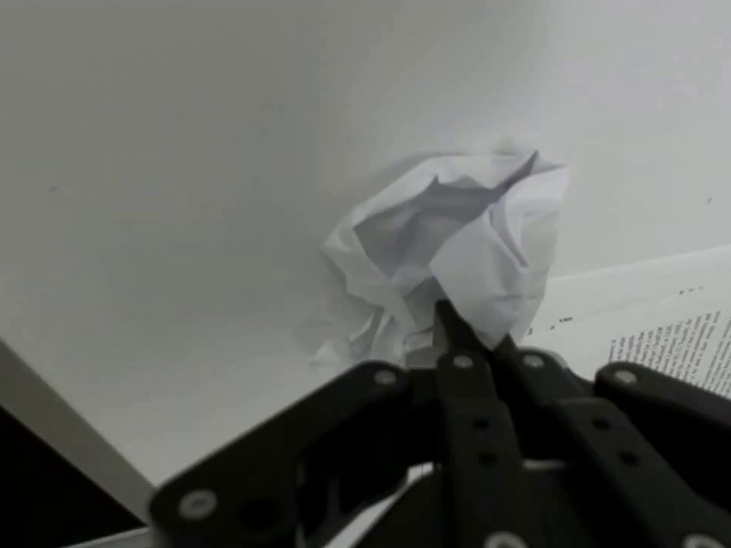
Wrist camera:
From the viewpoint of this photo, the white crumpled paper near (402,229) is 16.6 centimeters away.
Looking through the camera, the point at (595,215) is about 18.4 centimeters away.
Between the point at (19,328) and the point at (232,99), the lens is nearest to the point at (232,99).
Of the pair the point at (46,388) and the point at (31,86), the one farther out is the point at (46,388).
